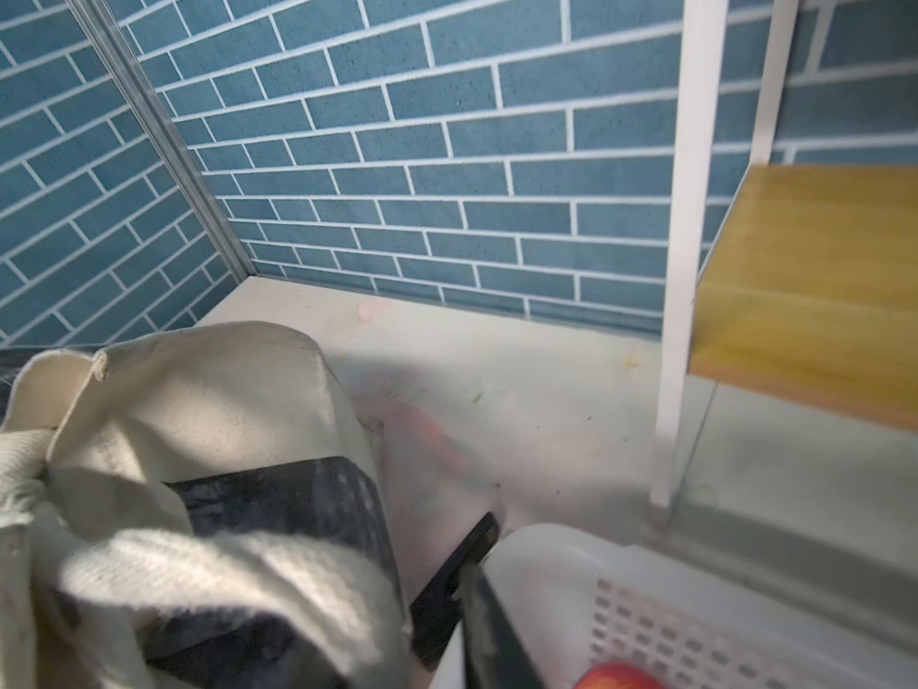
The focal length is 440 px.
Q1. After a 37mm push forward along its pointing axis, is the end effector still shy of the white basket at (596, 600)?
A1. Yes

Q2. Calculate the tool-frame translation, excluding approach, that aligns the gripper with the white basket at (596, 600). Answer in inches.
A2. 4.1 right, 5.3 down

